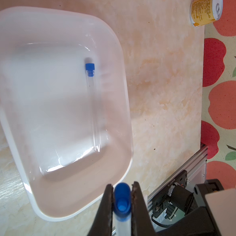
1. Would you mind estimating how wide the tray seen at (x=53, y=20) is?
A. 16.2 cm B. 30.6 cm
A.
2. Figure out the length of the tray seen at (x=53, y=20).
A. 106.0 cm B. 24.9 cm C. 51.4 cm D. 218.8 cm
B.
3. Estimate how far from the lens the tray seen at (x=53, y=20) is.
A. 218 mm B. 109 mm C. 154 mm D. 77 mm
C.
